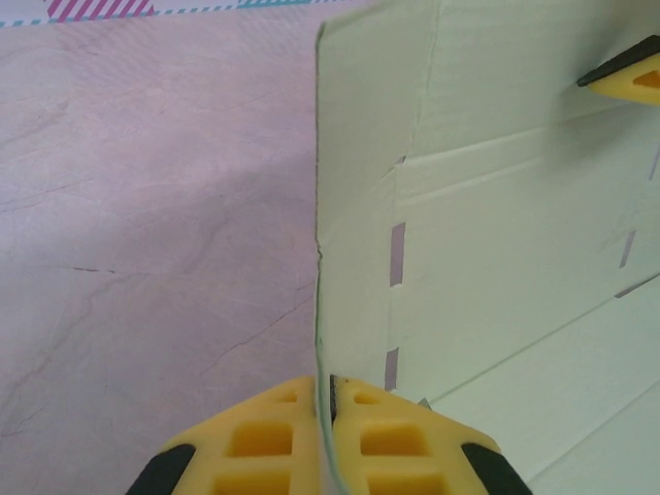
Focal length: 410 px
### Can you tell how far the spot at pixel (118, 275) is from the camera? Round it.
About 18 cm.

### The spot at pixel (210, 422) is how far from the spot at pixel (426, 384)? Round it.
Approximately 9 cm.

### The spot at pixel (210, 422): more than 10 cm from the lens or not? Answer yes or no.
No.

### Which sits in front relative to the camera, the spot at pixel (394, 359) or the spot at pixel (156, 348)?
The spot at pixel (394, 359) is closest.

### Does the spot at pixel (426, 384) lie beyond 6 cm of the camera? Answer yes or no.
Yes.

